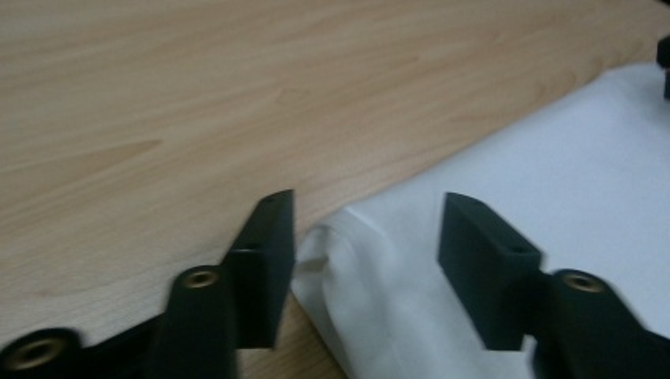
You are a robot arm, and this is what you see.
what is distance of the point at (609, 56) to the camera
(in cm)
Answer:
The point at (609, 56) sits about 29.7 centimetres away.
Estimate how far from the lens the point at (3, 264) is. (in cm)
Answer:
11.8 centimetres.
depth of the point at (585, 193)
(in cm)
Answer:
Looks like 16.7 centimetres.
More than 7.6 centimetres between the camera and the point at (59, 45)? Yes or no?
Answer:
Yes
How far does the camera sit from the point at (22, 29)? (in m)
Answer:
0.187 metres.
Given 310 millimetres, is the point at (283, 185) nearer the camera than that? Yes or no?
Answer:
Yes
